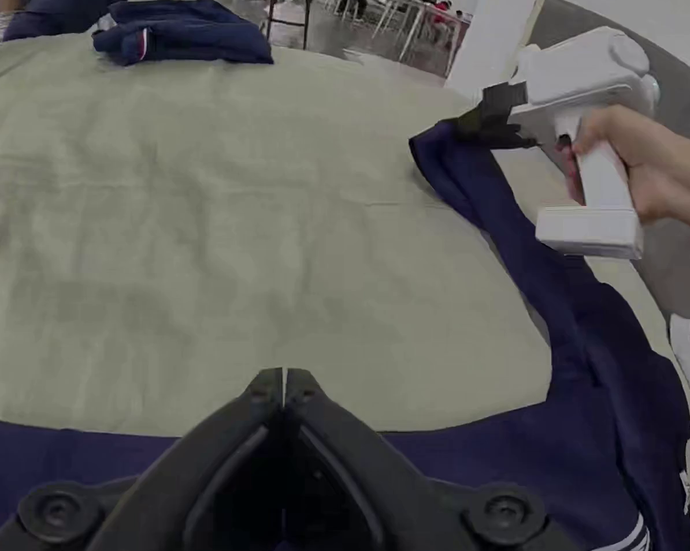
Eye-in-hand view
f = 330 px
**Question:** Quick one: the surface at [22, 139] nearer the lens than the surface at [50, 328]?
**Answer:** nope

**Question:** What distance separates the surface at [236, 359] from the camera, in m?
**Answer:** 0.155 m

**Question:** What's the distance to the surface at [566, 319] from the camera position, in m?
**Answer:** 0.244 m

